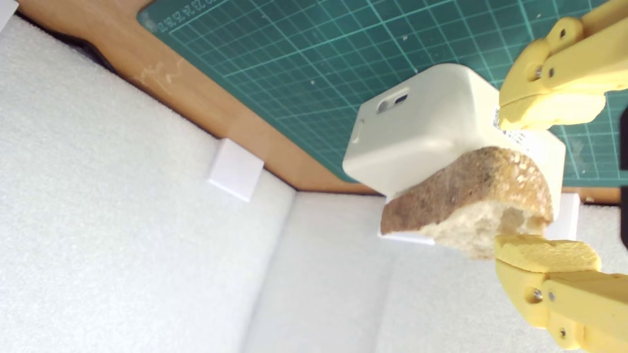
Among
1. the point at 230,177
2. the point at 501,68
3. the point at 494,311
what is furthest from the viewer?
the point at 230,177

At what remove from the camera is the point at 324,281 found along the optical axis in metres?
0.497

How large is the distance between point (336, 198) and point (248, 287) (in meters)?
0.188

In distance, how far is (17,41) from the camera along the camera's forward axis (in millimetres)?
347

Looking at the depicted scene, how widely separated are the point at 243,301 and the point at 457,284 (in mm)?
300

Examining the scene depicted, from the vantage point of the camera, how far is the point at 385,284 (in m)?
0.440

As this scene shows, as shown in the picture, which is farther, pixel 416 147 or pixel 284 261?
pixel 284 261

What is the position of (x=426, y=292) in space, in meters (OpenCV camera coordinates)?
(0.136, 0.120, 0.403)

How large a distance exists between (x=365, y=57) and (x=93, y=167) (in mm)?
315

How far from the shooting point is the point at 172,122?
0.457 metres

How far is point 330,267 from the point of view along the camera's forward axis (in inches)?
19.68

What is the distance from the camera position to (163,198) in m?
0.451

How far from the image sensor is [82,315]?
0.389 metres

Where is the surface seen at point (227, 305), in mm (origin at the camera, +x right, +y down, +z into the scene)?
(-107, 172, 516)

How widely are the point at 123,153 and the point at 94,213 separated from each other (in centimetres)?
7.3

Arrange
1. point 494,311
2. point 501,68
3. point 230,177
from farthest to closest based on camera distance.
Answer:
point 230,177, point 494,311, point 501,68

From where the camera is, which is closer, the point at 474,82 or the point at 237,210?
the point at 474,82

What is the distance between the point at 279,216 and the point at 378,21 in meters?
0.402

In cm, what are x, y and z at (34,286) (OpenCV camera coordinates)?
(-26.7, 10.2, 36.0)

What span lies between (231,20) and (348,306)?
1.154 feet

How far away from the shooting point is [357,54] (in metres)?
0.254

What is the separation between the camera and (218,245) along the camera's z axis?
50.4cm

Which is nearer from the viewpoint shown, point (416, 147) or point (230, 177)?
point (416, 147)
